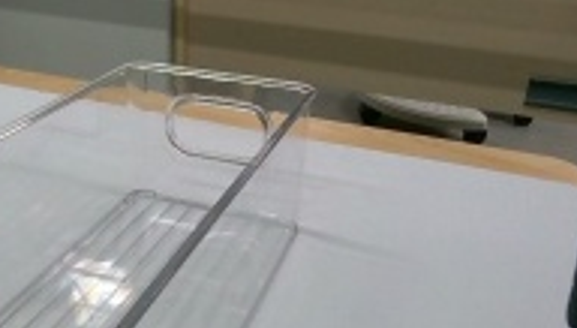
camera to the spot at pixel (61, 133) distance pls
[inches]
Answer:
10.6 in
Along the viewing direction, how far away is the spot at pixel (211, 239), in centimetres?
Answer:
18.8 cm
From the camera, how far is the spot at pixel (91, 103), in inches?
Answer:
11.4 in
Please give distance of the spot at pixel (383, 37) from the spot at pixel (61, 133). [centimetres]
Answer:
125.5 cm
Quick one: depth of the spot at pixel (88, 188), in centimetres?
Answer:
30.1 cm
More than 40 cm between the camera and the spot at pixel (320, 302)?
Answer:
no
